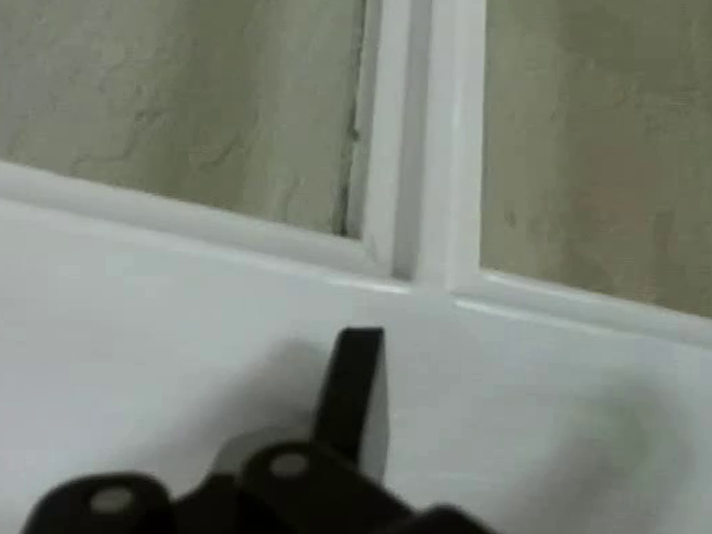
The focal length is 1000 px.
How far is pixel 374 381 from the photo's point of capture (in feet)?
0.46

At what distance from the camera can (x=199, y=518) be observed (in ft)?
0.39

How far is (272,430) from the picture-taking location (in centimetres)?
17.3

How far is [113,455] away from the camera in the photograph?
0.541ft

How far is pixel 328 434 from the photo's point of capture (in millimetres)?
129

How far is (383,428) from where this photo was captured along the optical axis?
155mm
